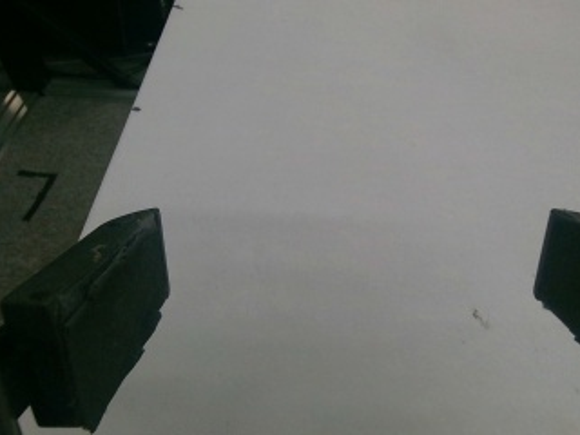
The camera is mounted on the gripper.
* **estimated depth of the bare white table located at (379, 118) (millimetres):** 229
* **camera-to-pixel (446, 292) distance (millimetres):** 157
